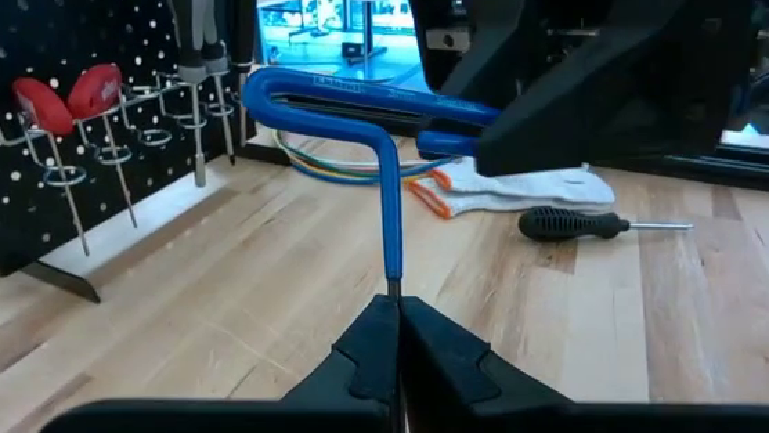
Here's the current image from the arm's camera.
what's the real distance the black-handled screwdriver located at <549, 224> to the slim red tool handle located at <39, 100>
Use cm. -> It's about 37.5 cm.
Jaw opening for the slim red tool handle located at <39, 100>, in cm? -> 2.0 cm wide.
